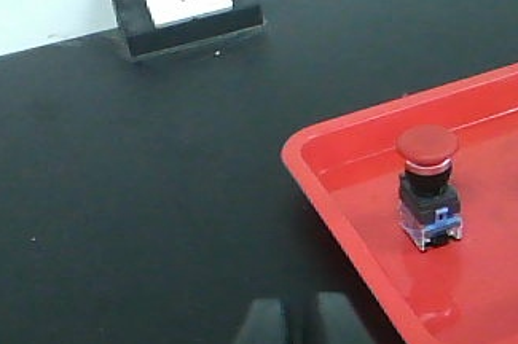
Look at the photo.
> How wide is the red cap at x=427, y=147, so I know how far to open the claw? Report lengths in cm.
About 3.4 centimetres
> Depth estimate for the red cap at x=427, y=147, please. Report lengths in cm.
About 48.4 centimetres
